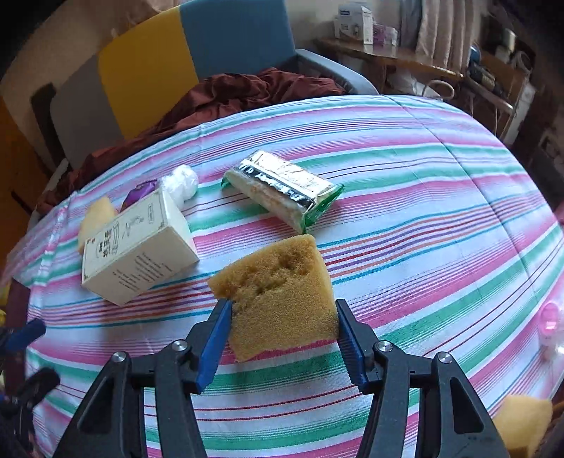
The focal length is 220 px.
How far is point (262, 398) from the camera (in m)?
0.111
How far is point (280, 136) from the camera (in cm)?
24.3
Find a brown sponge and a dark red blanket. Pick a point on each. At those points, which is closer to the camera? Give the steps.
Brown sponge: pixel (282, 289), depth ≈ 11.0 cm
Dark red blanket: pixel (247, 92), depth ≈ 40.2 cm
Compare the depths: 11.0 < 40.2
Closer: brown sponge
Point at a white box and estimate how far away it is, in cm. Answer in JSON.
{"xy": [138, 247], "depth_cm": 12.5}
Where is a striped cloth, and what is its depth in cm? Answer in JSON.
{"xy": [423, 218], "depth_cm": 16.1}
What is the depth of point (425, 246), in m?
0.149
